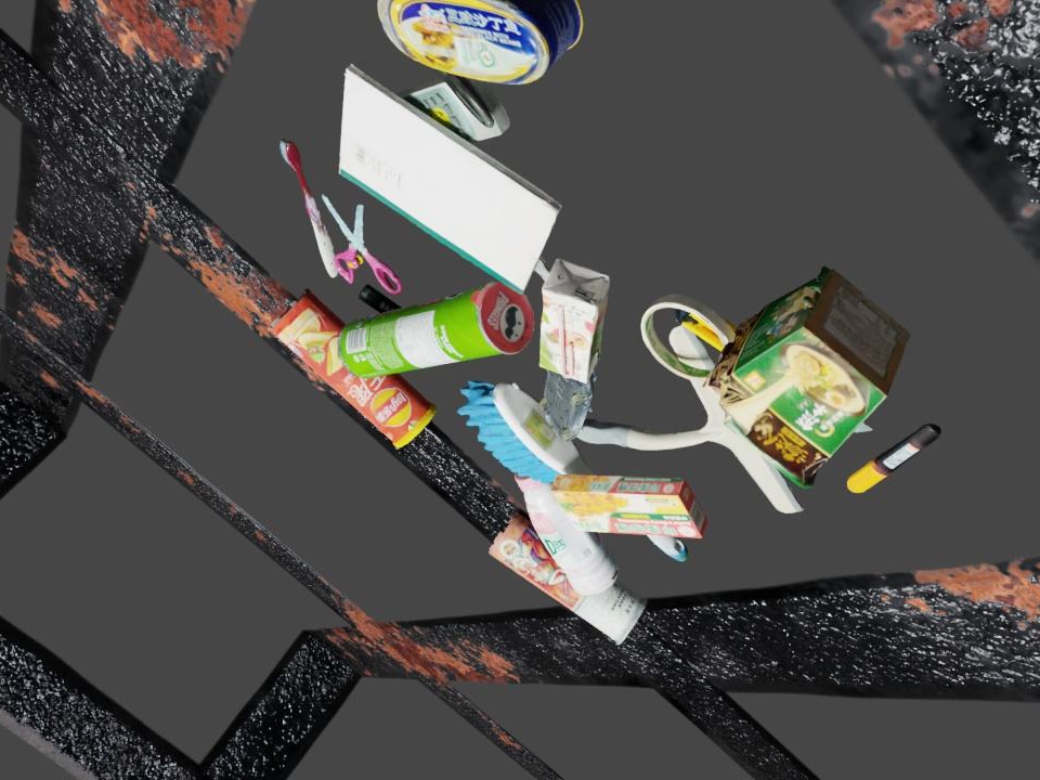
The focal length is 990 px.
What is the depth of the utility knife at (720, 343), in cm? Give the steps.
Edges: (677, 311), (866, 432)
Physical size parallel to the image plane: about 19.0 cm
Size in pixels = sqrt((866 - 677)^2 + (432 - 311)^2) = 224 px
Distance = focal length * physical size / size in pixels = 990 * 19.0 / 224 = 84.0 cm
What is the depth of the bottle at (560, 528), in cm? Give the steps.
Edges: (525, 477), (603, 593)
Physical size parallel to the image plane: about 17.3 cm
Size in pixels = sqrt((603 - 525)^2 + (593 - 477)^2) = 140 px
Distance = focal length * physical size / size in pixels = 990 * 17.3 / 140 = 122.3 cm
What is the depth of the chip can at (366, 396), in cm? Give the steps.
Edges: (287, 311), (420, 433)
Physical size parallel to the image plane: about 22.1 cm
Size in pixels = sqrt((420 - 287)^2 + (433 - 311)^2) = 180 px
Distance = focal length * physical size / size in pixels = 990 * 22.1 / 180 = 121.5 cm
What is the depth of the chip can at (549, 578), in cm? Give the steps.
Edges: (500, 533), (634, 627)
Physical size parallel to the image plane: about 22.1 cm
Size in pixels = sqrt((634 - 500)^2 + (627 - 533)^2) = 164 px
Distance = focal length * physical size / size in pixels = 990 * 22.1 / 164 = 133.4 cm
